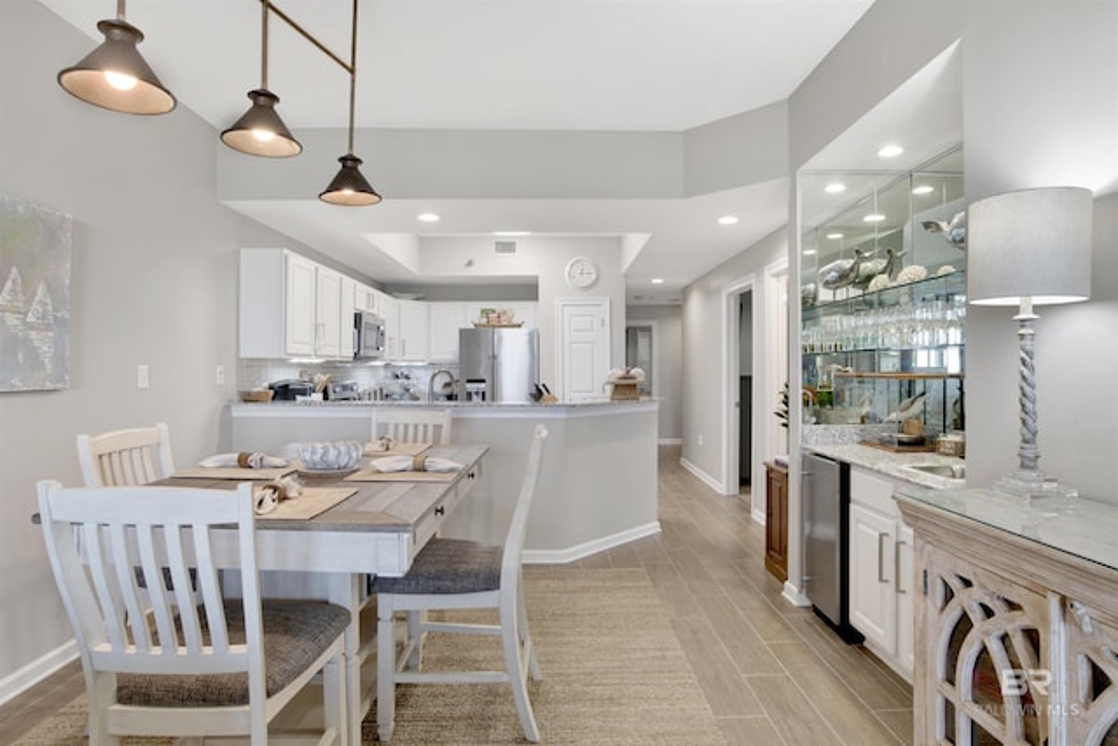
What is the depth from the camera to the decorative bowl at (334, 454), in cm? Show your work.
Opposite edges: (296, 457), (363, 455)
Real size across the view ~ 25.9 cm
Apparent size = sqrt((363 - 296)**2 + (457 - 455)**2) = 67 px
Focal length ~ 550 px
Depth = focal length * real size / apparent size = 550 * 25.9 / 67 = 212.6 cm
